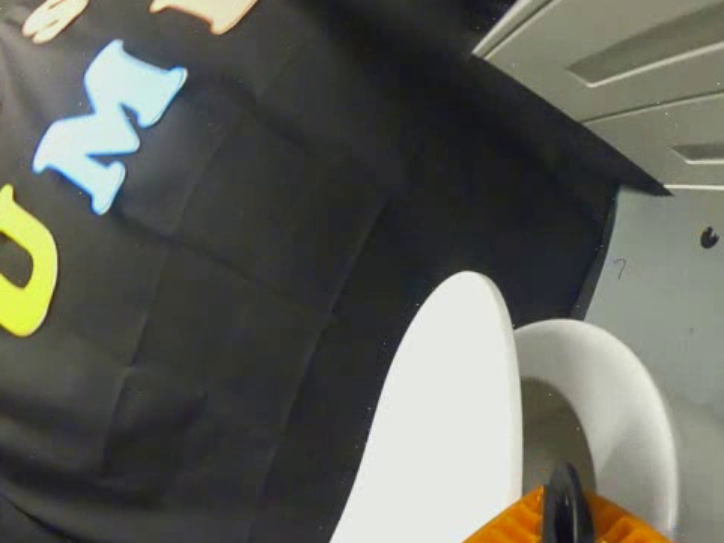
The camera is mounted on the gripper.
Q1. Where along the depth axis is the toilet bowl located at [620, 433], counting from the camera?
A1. About 20 centimetres.

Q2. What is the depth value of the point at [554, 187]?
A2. 114 centimetres from the camera.

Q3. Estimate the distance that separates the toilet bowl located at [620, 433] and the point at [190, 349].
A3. Approximately 95 centimetres.

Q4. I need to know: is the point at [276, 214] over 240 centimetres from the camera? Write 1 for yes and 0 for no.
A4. 0

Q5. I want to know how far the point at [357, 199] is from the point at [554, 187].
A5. About 49 centimetres apart.

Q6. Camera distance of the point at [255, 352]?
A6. Depth: 102 centimetres.

